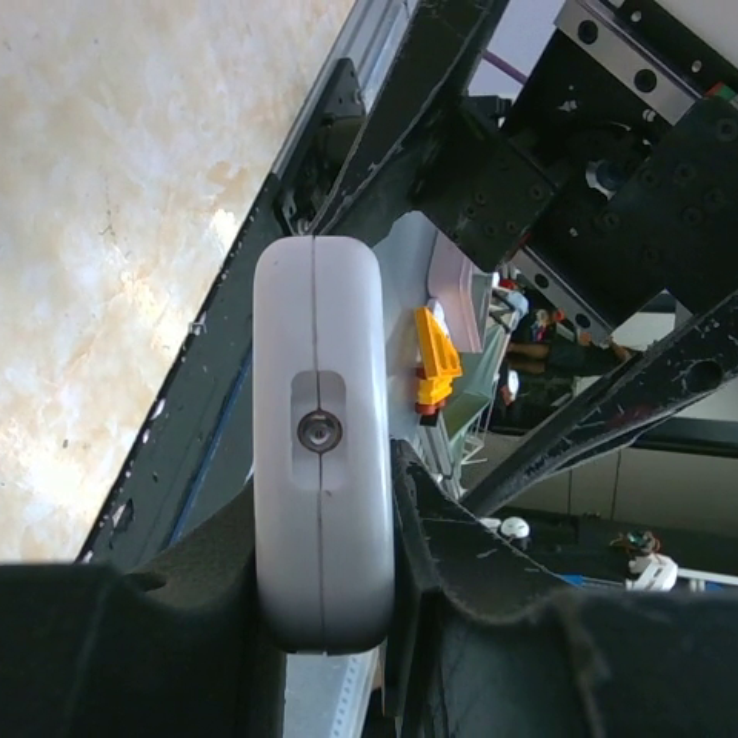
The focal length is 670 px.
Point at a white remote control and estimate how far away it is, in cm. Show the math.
Pixel: (322, 480)
Edges: (316, 237), (327, 652)
Size in the image = sqrt((327 - 316)^2 + (652 - 237)^2) = 415 px
Actual size ≈ 5.1 cm
Distance = focal length * actual size / size in the image = 670 * 5.1 / 415 = 8.2 cm
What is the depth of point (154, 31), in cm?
35.6
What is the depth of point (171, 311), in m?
0.39
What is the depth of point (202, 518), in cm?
43.1
